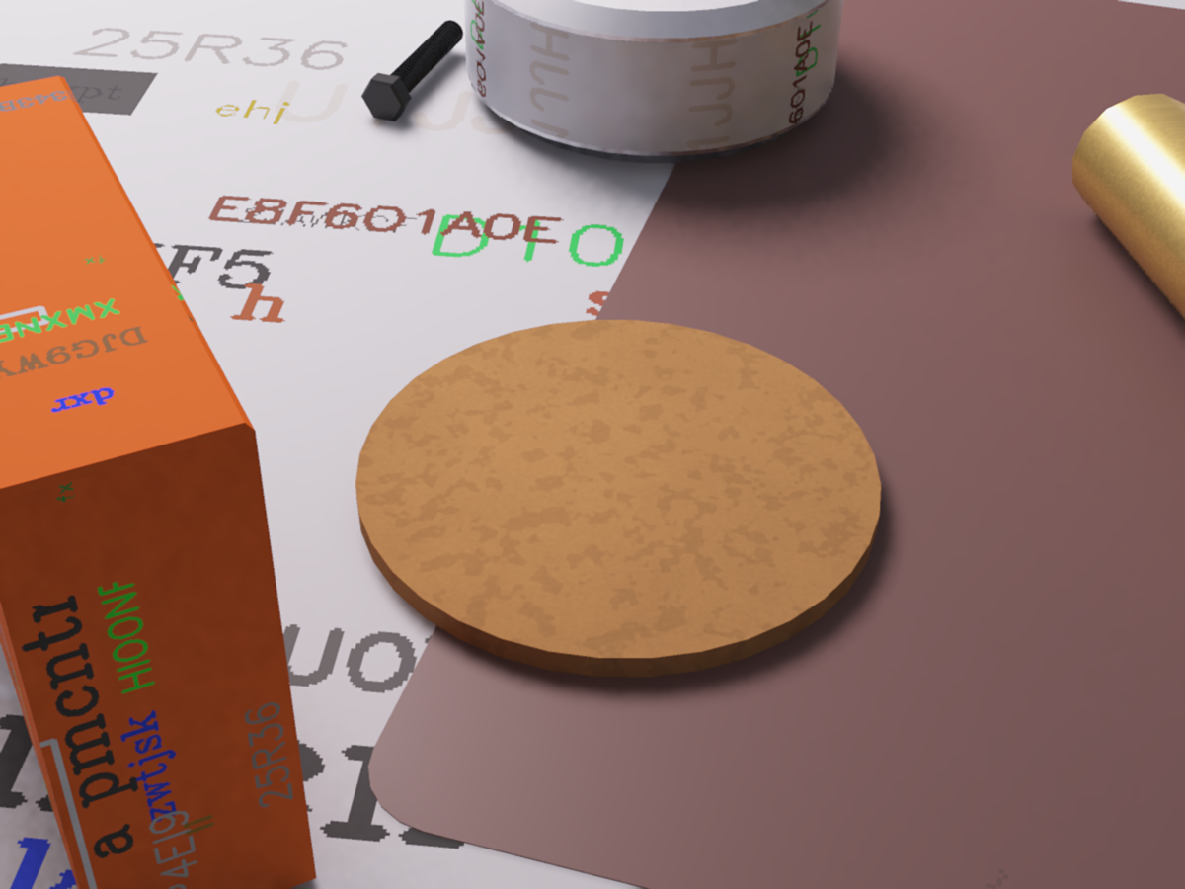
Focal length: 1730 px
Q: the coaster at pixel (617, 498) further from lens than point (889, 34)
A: no
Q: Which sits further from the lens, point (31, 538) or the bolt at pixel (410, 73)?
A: bolt at pixel (410, 73)
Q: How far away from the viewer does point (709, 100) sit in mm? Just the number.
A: 360
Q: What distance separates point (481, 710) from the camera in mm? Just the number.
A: 249
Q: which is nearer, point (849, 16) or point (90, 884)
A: point (90, 884)
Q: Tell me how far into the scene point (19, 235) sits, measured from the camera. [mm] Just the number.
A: 205
